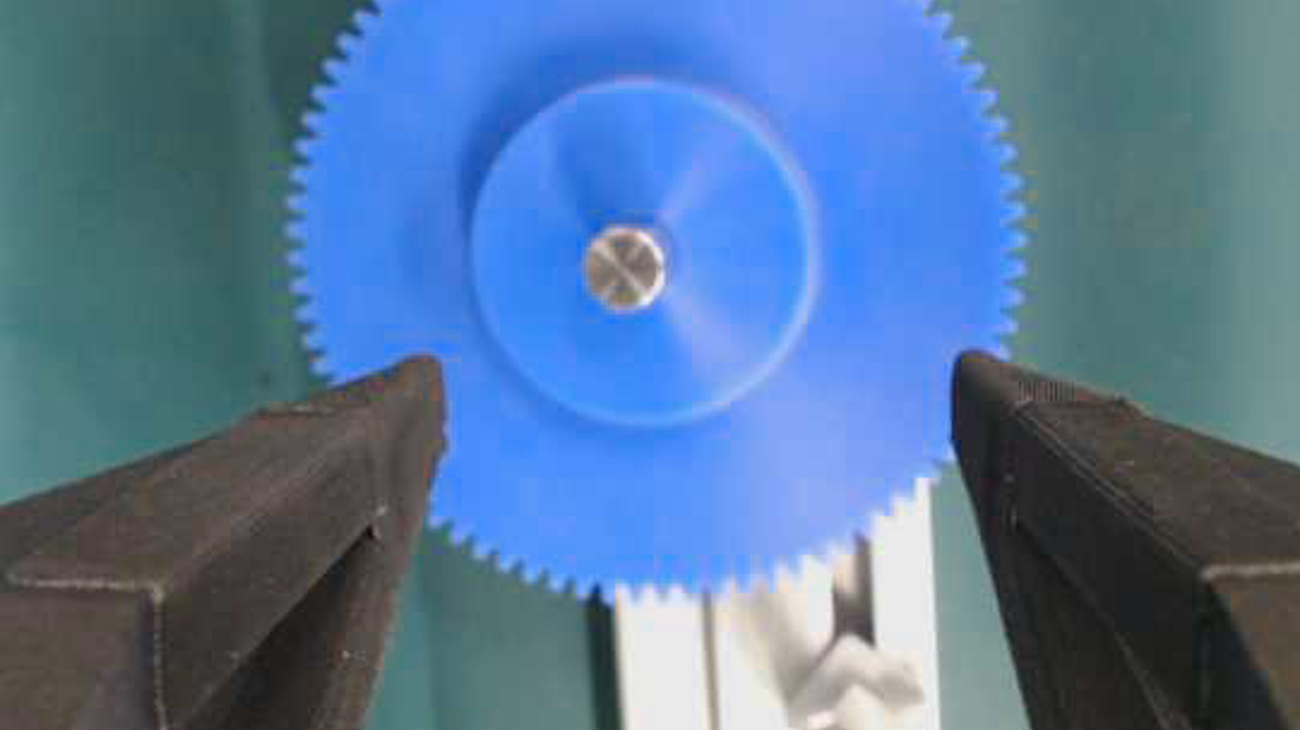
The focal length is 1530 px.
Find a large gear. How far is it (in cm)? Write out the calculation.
Location: (724, 409)
Edges: (294, 230), (1010, 230)
Size in the image = 1010 − 294 = 716 px
True size ≈ 12.4 cm
Depth = focal length × true size ÷ size in the image = 1530 × 12.4 ÷ 716 = 26.5 cm
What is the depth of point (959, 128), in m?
0.26
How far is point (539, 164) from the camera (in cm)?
25.1
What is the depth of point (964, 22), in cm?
30.2
